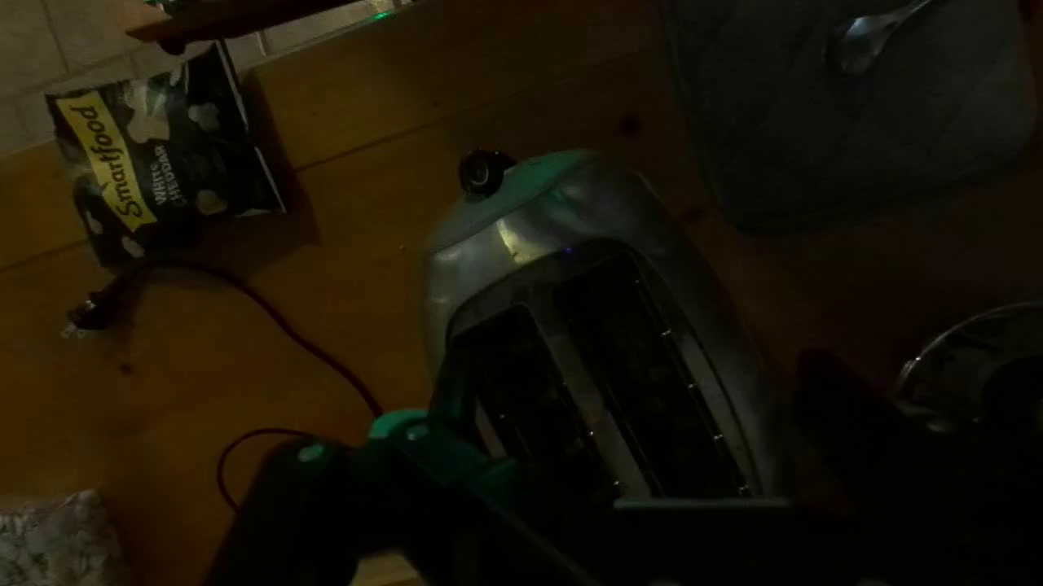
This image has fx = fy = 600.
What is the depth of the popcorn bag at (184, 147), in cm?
41.9
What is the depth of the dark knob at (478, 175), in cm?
29.4
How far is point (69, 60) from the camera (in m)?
1.287
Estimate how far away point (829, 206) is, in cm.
40.5
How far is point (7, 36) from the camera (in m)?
1.295
